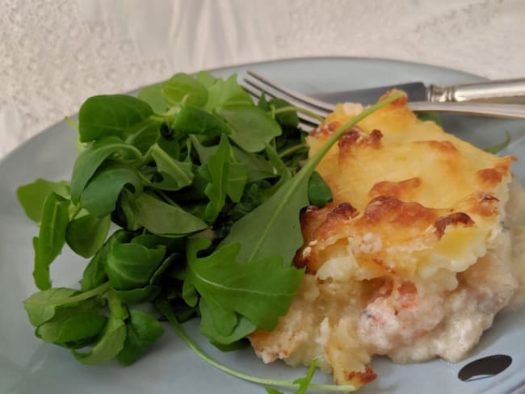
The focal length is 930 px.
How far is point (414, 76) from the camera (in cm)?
47.4
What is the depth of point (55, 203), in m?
0.357
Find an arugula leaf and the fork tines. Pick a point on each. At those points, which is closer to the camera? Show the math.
Arugula leaf: pixel (284, 208), depth ~ 36.2 cm
Fork tines: pixel (287, 95), depth ~ 45.9 cm
Depths: 36.2 < 45.9
Closer to the camera: arugula leaf
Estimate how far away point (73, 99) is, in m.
0.604
